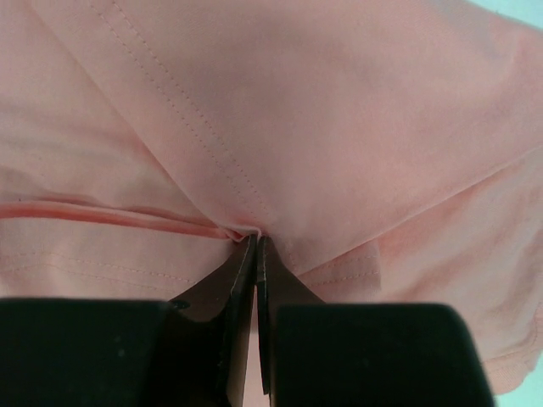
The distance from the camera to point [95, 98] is 13.0 cm.
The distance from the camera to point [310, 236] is 15.0 cm.
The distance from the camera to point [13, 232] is 14.4 cm.
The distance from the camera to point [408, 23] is 12.2 cm.
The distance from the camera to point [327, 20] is 12.0 cm.
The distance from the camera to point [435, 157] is 14.2 cm.
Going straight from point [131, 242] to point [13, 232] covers 5.1 cm.
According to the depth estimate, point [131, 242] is 14.7 cm from the camera.
